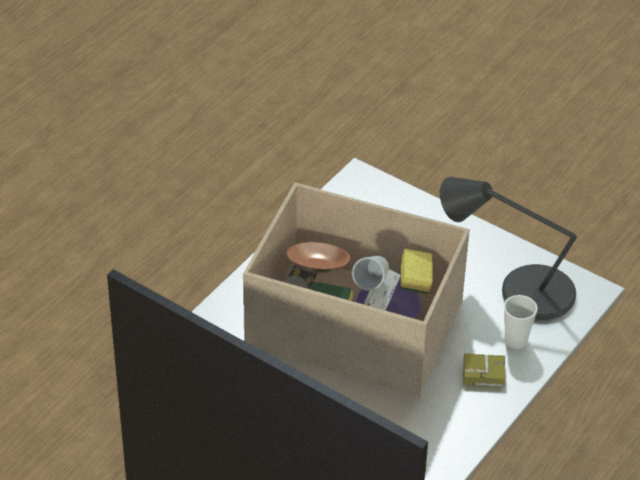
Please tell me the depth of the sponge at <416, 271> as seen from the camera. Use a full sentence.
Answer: The distance from the camera to the sponge at <416, 271> is 12.9 ft.
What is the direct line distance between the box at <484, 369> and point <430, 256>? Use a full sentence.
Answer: The 3D distance between the box at <484, 369> and point <430, 256> comes to 0.9 ft.
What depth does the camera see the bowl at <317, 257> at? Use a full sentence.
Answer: The estimated depth of the bowl at <317, 257> from the camera is 13.2 ft.
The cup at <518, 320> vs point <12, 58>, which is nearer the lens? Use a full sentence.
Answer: In this photo, of the cup at <518, 320> and point <12, 58>, the one closer to the camera is the cup at <518, 320>.
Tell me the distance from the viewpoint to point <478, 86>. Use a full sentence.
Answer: By my estimate, point <478, 86> is 19.7 ft from the camera.
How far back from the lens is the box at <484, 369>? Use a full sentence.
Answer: From the viewpoint of this photo, the box at <484, 369> is 12.9 ft away.
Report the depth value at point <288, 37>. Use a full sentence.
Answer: From where the picture was taken, point <288, 37> is about 20.3 ft away.
